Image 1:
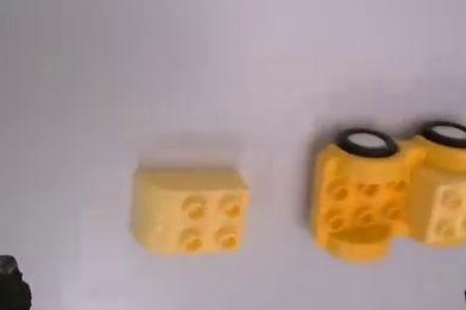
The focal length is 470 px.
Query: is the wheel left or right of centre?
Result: right
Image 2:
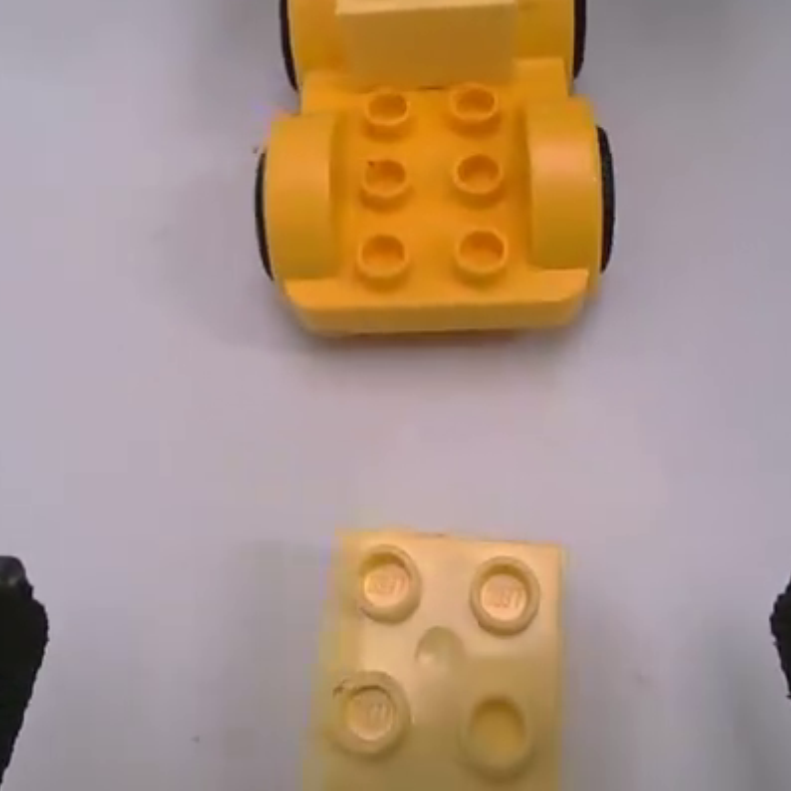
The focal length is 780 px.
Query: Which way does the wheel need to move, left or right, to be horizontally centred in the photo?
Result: right
